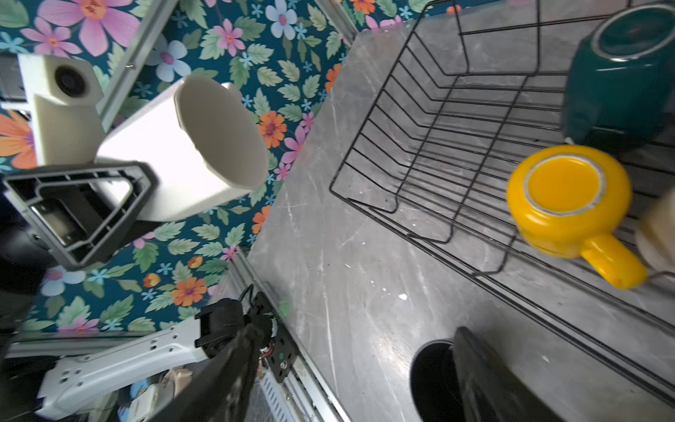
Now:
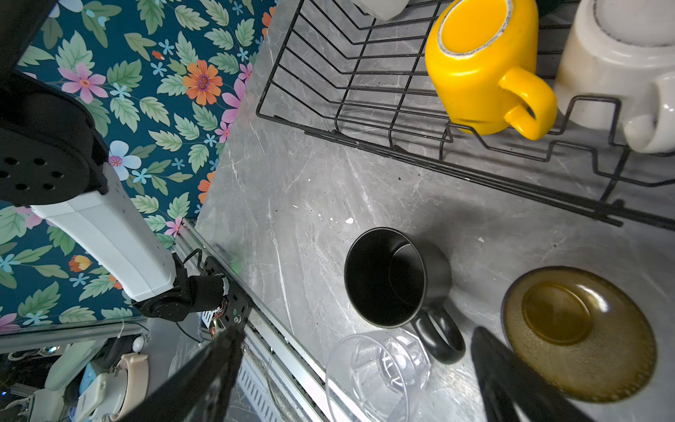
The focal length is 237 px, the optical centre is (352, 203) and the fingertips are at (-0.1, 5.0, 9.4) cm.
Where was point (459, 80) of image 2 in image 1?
[542, 228]
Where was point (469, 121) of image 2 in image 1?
[544, 249]
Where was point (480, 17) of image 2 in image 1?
[571, 183]
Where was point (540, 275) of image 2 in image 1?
out of view
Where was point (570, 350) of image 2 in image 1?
out of view
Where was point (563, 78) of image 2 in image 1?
[650, 235]
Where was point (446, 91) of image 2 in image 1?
[526, 230]
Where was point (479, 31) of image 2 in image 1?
[569, 197]
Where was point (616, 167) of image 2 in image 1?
out of view
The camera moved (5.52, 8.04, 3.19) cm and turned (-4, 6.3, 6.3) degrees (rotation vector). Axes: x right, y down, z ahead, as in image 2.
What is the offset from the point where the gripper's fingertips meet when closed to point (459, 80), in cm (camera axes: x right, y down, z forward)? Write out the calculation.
Match in image 1: (542, 228)
Lens distortion: small
With the camera's turn undone = (542, 228) rotated by (4, -6.3, -6.3) degrees = (503, 192)
Parallax in y = 192 - 80 = 112 px
Pixels from centre = 192 - 203 = -11 px
Depth = (focal length * move down - pixels from centre * move ahead) / parallax = (237 * 8.04 - (-11) * 3.19) / 112 = (1905.48 - (-35.09)) / 112 = 1940.57 / 112 = 17.3 cm
Right of the camera: about 7.8 cm
Down from the camera: about -8.5 cm
Offset = (right, down, depth) - fingertips = (7.8, -8.5, 17.3) - (-0.1, 5.0, 9.4) = (7.9, -13.5, 7.9) cm
If I closed now, would that point be between the fingertips? no
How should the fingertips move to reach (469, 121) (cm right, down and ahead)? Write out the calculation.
Match in image 1: (544, 249)
Lens distortion: small, but non-square pixels can throw off triangulation
Estimated depth: about 22.9 cm
Right of the camera: about 11.2 cm
Down from the camera: about -7.4 cm
Offset = (right, down, depth) - fingertips = (11.2, -7.4, 22.9) - (-0.1, 5.0, 9.4) = (11.3, -12.4, 13.5) cm
If I closed now, would that point be between the fingertips? no
